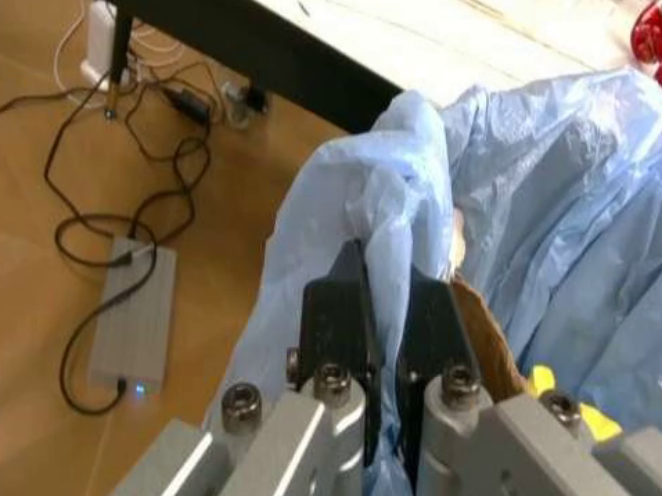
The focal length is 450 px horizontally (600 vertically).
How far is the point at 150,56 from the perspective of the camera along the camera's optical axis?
1384mm

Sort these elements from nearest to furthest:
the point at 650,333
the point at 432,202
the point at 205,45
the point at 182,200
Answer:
the point at 432,202, the point at 650,333, the point at 205,45, the point at 182,200

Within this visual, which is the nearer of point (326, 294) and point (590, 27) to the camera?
point (326, 294)

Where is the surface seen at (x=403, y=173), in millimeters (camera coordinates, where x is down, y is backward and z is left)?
(-16, -129, -21)

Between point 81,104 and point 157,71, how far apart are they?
0.855ft

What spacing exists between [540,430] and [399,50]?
0.247 meters

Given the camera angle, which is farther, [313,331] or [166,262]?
[166,262]

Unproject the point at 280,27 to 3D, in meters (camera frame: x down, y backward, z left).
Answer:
(-0.093, -0.254, 0.028)

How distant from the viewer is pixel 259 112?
1.342 m

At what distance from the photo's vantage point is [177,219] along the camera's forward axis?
1137 mm

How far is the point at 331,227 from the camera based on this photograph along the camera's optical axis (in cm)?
14.2

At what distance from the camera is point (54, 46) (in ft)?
4.058

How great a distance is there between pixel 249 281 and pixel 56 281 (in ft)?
1.385

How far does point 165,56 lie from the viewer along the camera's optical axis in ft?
4.640

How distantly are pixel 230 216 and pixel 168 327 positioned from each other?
0.329 m

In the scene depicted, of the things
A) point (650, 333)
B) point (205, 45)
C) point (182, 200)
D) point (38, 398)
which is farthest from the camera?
point (182, 200)

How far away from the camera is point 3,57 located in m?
1.142

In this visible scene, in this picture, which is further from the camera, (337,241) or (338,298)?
(337,241)

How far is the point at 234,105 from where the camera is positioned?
1.347m

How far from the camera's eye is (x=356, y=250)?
0.409 ft

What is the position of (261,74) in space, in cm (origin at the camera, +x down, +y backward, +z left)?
(-7.9, -27.5, 4.2)

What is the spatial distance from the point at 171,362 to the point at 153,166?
1.426 ft

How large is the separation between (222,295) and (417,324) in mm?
1021
